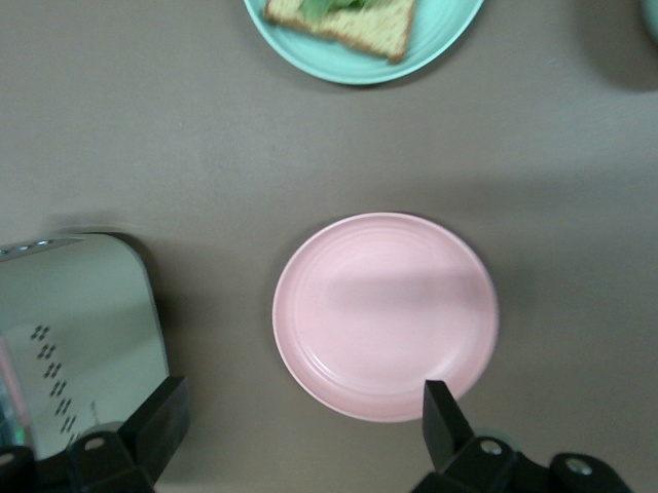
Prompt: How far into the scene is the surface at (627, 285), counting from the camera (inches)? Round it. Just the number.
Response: 14

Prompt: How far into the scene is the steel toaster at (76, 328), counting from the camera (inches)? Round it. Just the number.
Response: 11

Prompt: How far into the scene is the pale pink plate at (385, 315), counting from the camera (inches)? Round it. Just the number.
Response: 15

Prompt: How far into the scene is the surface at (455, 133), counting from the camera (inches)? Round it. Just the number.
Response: 13

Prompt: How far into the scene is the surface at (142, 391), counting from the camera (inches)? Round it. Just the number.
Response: 14

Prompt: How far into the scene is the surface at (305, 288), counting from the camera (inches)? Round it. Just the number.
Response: 15

